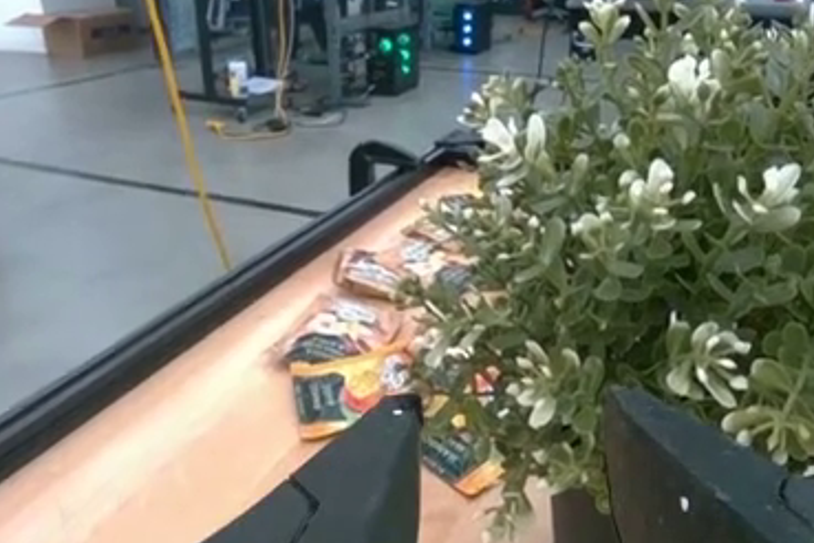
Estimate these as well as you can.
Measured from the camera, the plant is 162 millimeters away.
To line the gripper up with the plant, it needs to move 62 millimeters right.
